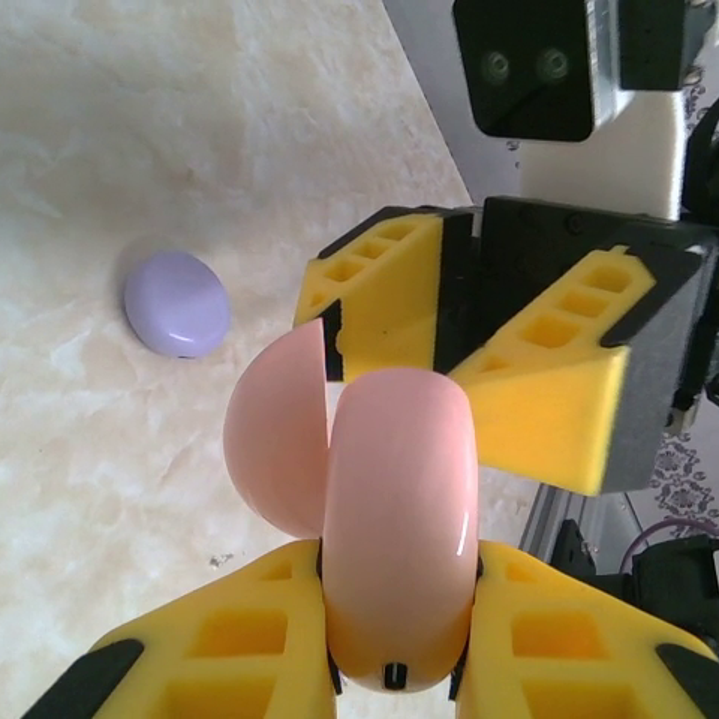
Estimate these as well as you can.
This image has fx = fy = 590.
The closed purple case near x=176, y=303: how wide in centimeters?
4.8cm
